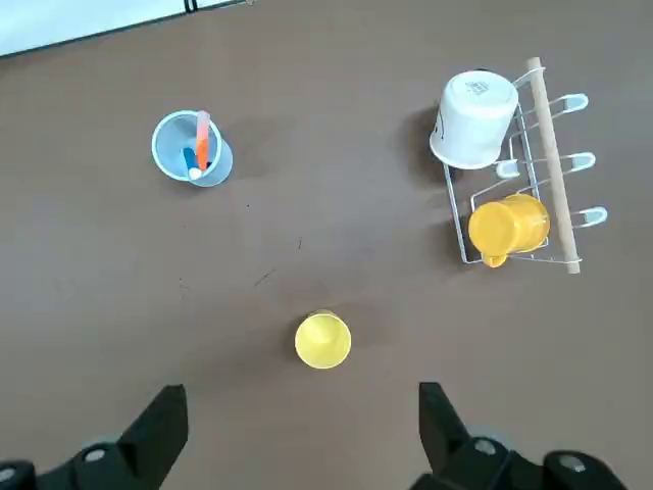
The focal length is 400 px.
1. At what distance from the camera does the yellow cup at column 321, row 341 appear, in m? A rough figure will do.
0.61 metres
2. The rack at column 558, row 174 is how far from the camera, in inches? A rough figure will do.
17 inches
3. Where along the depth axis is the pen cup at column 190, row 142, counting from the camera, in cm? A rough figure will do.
57 centimetres
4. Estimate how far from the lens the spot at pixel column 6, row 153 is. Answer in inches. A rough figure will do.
24 inches
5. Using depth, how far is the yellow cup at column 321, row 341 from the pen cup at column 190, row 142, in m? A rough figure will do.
0.35 metres
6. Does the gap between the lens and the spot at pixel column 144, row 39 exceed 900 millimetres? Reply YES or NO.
NO
